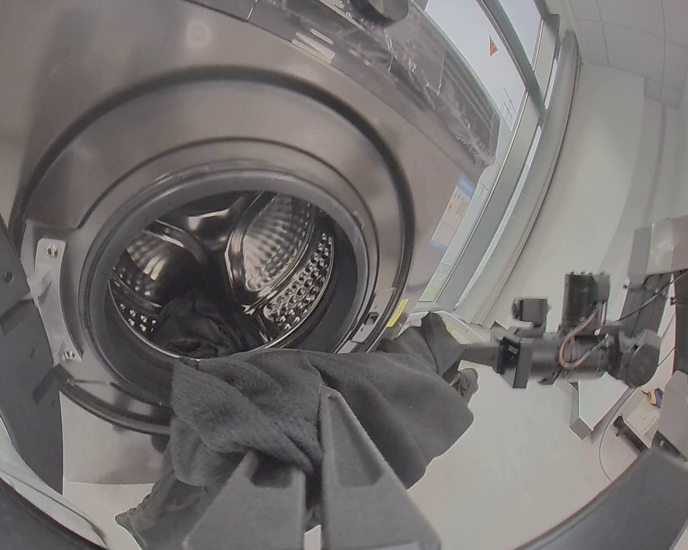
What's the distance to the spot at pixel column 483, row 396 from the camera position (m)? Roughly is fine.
1.18 m.

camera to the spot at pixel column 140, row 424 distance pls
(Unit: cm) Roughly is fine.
23 cm.

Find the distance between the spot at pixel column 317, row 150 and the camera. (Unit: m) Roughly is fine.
0.20 m.

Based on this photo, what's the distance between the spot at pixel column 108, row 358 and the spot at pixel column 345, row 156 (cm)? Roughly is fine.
31 cm.

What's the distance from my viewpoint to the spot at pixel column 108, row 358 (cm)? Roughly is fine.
17 cm.

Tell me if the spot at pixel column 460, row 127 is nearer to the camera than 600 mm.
Yes.

